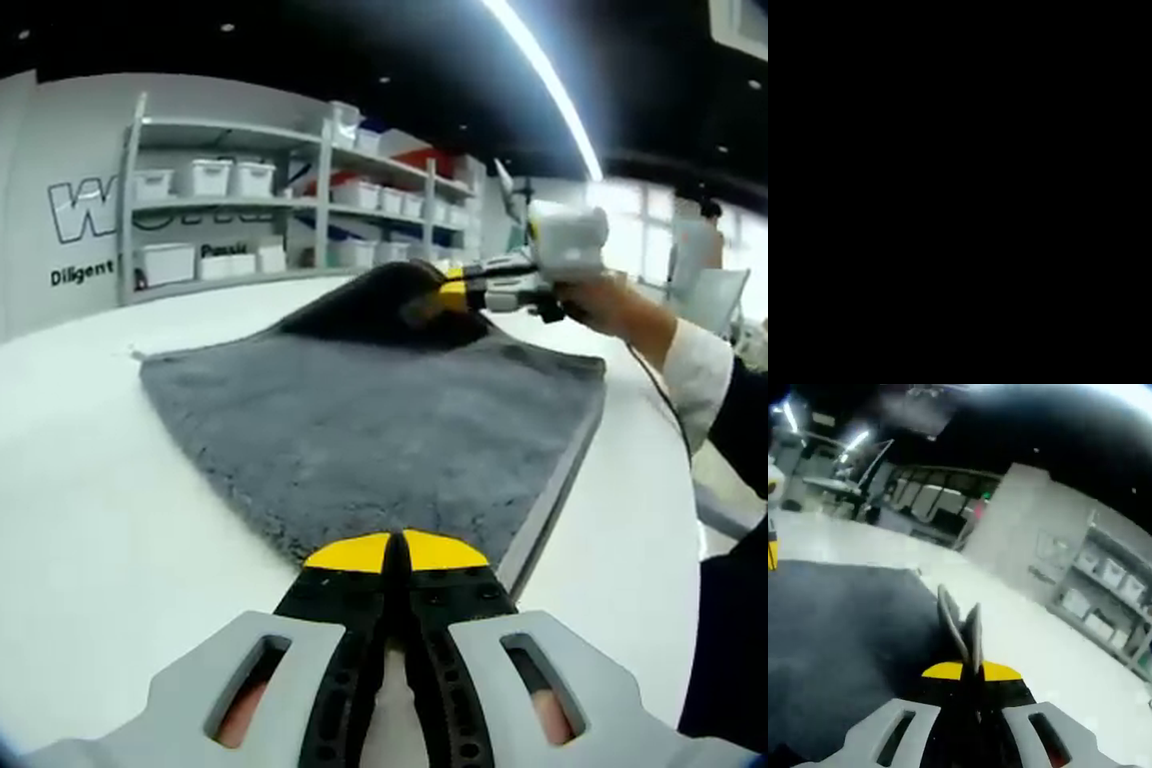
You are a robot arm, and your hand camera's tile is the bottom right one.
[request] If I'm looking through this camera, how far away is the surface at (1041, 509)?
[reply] 2.301 meters
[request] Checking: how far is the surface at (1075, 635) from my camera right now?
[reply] 0.634 meters
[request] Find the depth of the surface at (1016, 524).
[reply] 2.510 meters
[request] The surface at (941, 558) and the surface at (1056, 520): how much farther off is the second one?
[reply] 1.430 meters
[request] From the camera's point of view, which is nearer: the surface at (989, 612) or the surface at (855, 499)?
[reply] The surface at (989, 612)
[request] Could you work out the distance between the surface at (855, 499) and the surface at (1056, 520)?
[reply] 2.553 meters
